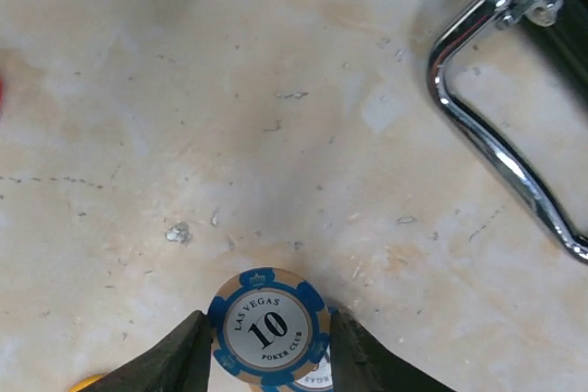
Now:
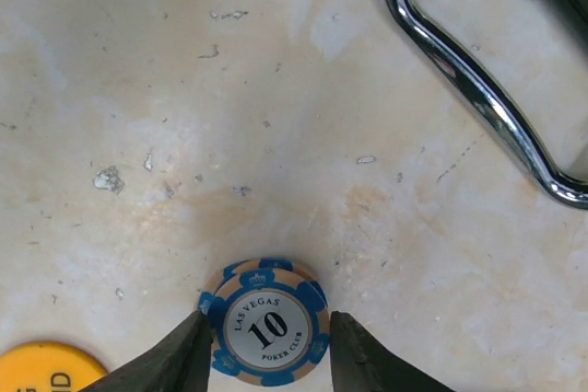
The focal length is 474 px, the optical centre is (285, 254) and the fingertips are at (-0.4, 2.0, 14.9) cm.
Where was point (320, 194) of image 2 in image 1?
[365, 249]
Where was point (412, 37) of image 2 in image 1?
[449, 117]
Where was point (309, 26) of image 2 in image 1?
[360, 106]
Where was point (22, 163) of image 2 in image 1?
[105, 218]
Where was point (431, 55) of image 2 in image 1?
[465, 131]
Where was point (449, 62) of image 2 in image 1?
[481, 138]
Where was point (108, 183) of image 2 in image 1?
[179, 236]
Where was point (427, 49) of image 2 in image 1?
[462, 127]
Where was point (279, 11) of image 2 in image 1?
[334, 93]
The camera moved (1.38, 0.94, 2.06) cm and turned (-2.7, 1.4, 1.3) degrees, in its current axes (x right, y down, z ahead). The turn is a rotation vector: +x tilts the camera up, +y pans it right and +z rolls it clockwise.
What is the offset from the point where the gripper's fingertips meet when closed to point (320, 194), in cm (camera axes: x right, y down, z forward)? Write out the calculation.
Match in image 1: (365, 249)
Lens distortion: small
Corrected for the turn = (365, 249) rotated by (2.7, -1.4, -1.3) degrees = (353, 225)
Disparity in x = 353 − 320 = 33 px
Pixels from centre = 353 − 285 = 68 px
Depth = (focal length × move right − pixels from centre × move ahead) / disparity = (474 × 1.38 − 68 × 2.06) / 33 = (654.12 − 140.08) / 33 = 514.04 / 33 = 15.6 cm
Right of the camera = (x − centre x) × depth / focal length = (320 − 285) × 15.6 / 474 = 1.2 cm
Down from the camera = (y − centre y) × depth / focal length = (194 − 254) × 15.6 / 474 = -2.0 cm
Offset = (right, down, depth) − fingertips = (1.2, -2.0, 15.6) − (-0.4, 2.0, 14.9) = (1.6, -4.0, 0.7) cm
Between the fingers? no
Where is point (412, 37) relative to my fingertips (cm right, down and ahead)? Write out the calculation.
Match in image 1: (449, 117)
Lens distortion: small
Corrected for the turn = (449, 117) rotated by (2.7, -1.4, -1.3) degrees = (435, 90)
Disparity in y = 90 − 37 = 53 px
Pixels from centre = 90 − 254 = -164 px
Depth = (focal length × move down − pixels from centre × move ahead) / disparity = (474 × 0.94 − (-164) × 2.06) / 53 = (445.56 − (-337.84)) / 53 = 783.4 / 53 = 14.8 cm
Right of the camera = (x − centre x) × depth / focal length = (412 − 285) × 14.8 / 474 = 4.0 cm
Down from the camera = (y − centre y) × depth / focal length = (37 − 254) × 14.8 / 474 = -6.8 cm
Offset = (right, down, depth) − fingertips = (4.0, -6.8, 14.8) − (-0.4, 2.0, 14.9) = (4.4, -8.8, -0.1) cm
Between the fingers? no
